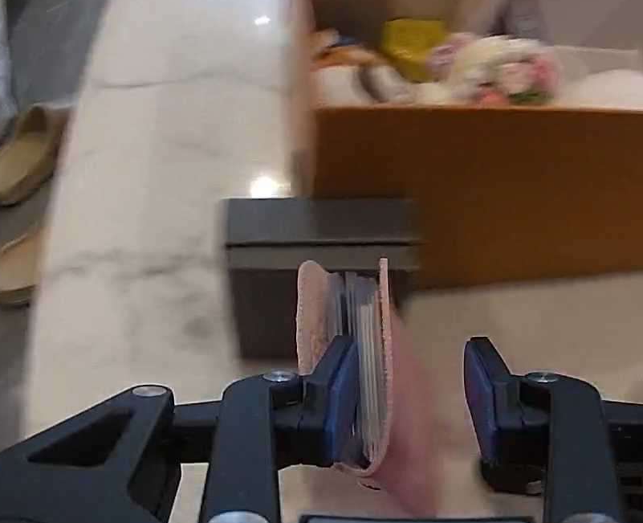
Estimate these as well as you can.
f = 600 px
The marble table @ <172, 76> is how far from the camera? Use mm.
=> Approximately 379 millimetres
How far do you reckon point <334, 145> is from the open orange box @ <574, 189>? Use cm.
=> Approximately 10.7 centimetres
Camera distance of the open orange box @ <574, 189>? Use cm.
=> Approximately 23.5 centimetres
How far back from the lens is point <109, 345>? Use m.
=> Approximately 0.270 metres
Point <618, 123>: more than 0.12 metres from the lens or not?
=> Yes
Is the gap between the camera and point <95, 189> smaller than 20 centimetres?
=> No
